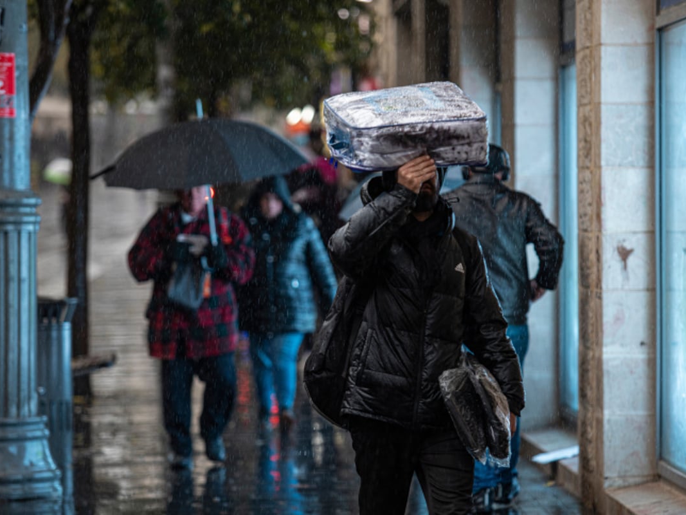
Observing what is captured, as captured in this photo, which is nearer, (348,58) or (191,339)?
(191,339)

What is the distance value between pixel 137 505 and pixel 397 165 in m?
5.99

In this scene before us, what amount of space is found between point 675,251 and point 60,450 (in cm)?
590

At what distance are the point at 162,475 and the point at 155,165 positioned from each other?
232 centimetres

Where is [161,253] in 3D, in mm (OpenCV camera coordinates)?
(-1161, -27, 17241)

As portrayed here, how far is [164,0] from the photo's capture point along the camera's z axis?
32.8 metres

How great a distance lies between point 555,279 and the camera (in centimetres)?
1491

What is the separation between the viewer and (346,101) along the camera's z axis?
968 centimetres

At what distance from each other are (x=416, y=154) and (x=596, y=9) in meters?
5.36

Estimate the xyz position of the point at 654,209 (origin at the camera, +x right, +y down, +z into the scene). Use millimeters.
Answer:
(1663, -256, 14429)

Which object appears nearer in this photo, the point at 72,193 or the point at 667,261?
the point at 667,261

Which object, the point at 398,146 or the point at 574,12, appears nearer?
the point at 398,146

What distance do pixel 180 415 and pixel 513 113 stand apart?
4.44m

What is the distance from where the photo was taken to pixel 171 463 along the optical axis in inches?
669

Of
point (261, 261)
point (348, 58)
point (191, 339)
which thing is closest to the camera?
point (191, 339)

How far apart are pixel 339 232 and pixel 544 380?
32.8ft

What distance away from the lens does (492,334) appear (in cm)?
970

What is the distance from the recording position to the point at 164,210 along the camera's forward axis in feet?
57.1

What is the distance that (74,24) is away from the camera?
26577mm

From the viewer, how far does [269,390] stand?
20566 millimetres

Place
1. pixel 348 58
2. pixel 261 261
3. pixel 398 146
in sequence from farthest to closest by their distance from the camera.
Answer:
pixel 348 58
pixel 261 261
pixel 398 146

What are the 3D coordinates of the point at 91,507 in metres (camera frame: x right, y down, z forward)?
(-1.38, 1.37, 14.84)

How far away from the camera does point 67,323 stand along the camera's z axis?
66.9ft
